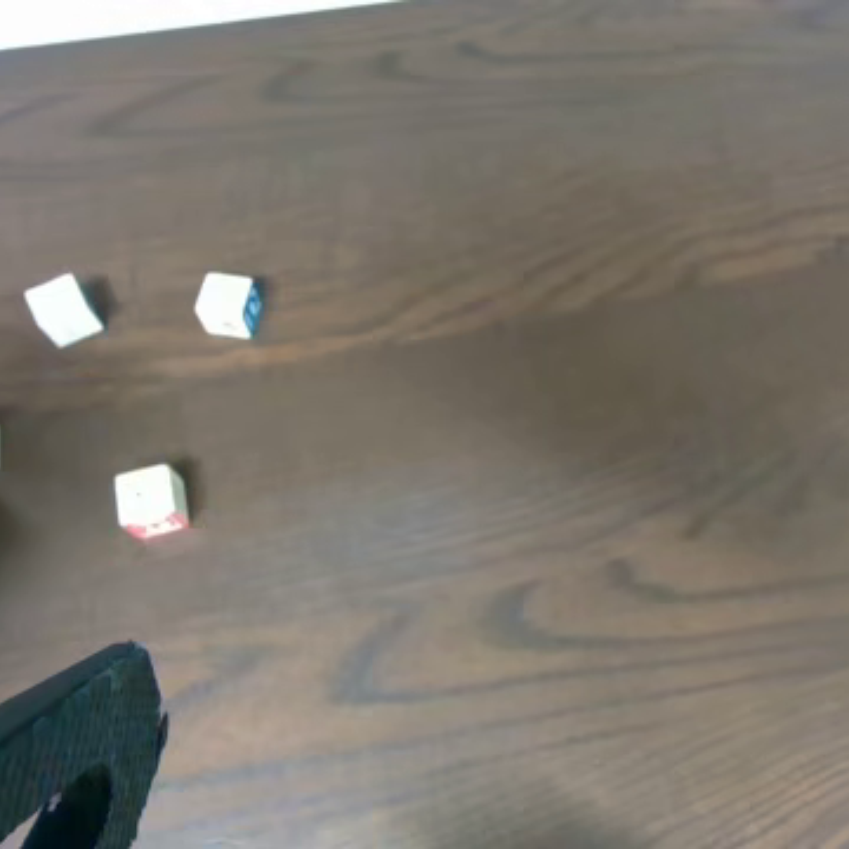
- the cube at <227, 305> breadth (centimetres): 3.9
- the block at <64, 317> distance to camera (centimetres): 48.7
